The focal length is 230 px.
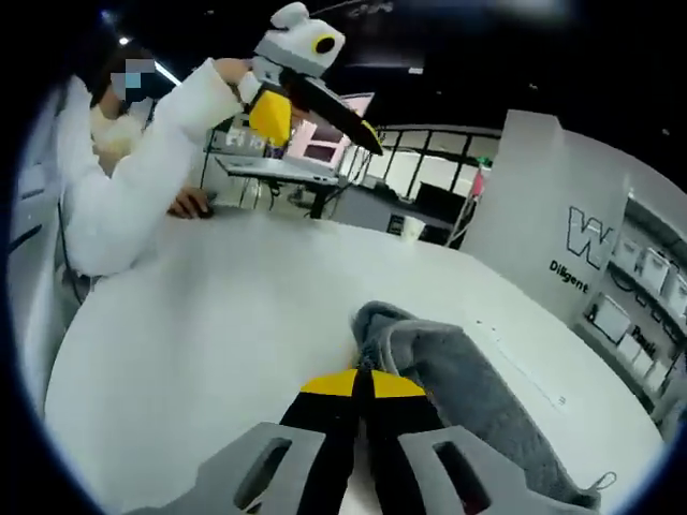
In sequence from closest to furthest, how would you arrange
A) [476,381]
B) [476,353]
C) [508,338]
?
[476,381] < [476,353] < [508,338]

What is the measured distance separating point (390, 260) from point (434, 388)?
36.5 centimetres

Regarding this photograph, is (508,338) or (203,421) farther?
(508,338)

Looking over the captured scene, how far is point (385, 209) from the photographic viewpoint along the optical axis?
218.8cm

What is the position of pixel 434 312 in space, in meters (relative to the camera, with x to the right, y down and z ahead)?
(0.129, 0.075, 0.359)

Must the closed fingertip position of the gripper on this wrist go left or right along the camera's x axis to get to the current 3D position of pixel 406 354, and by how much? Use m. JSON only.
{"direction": "right", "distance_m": 0.042}

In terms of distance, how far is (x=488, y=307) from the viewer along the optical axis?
46.9cm

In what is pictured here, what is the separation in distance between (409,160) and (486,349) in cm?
484.8

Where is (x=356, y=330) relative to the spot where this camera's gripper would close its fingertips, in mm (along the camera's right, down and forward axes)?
(-11, 16, 123)

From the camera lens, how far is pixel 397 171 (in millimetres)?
4714

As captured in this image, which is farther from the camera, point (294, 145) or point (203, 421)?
point (294, 145)

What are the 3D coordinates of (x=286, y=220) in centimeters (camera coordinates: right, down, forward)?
(-18.2, -12.2, 55.7)

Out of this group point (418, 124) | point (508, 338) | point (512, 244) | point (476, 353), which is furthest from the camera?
point (418, 124)

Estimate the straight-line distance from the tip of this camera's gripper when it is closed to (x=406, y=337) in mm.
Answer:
131

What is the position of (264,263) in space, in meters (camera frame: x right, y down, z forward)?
(-0.139, -0.007, 0.323)

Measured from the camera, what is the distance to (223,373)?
0.143m

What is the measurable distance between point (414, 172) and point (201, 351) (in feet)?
15.598

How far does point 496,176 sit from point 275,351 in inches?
114.27

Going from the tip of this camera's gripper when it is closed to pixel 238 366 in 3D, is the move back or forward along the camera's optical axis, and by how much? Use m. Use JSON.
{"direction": "forward", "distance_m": 0.028}

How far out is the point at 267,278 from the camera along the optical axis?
0.291 meters

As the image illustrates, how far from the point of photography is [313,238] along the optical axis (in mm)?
493

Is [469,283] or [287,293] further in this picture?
[469,283]

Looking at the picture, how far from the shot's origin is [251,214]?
51.9cm

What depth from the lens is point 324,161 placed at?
1.689 ft

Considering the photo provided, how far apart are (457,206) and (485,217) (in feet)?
2.775

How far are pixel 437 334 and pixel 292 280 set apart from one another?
209 mm

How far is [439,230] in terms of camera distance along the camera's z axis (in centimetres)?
258.3
